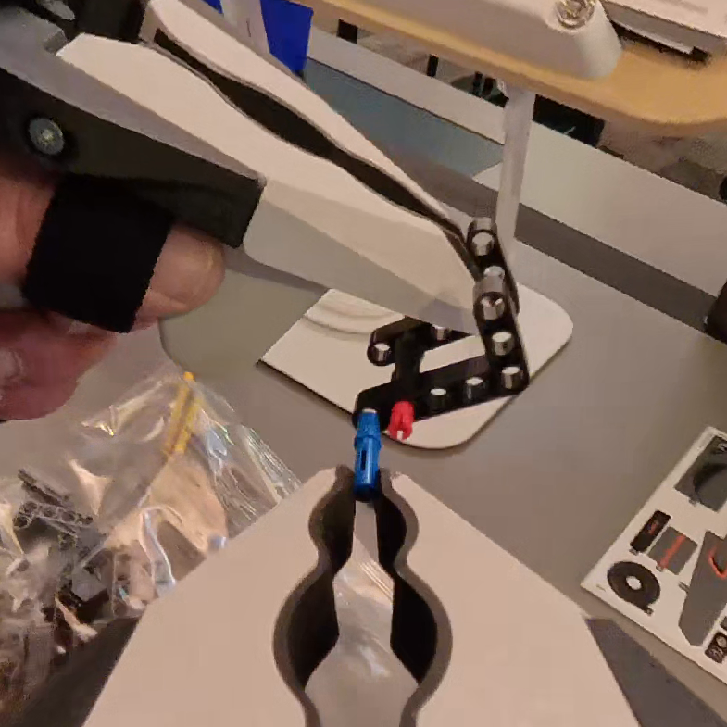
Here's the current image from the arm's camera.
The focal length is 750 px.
Can you tell how far the surface at (269,62) is from the camera?
=> about 0.202 m
distance camera the surface at (495,652)
=> about 0.083 m
Give me the depth of the surface at (193,404).
=> about 0.369 m
Depth comparison between the surface at (597,579) and the surface at (127,12): which is farther?
=> the surface at (597,579)
So how far is the surface at (495,652) from the surface at (597,579)?
=> about 0.251 m
Find the real distance, not the image one, between the surface at (193,404) and the surface at (473,418).
=> about 0.140 m
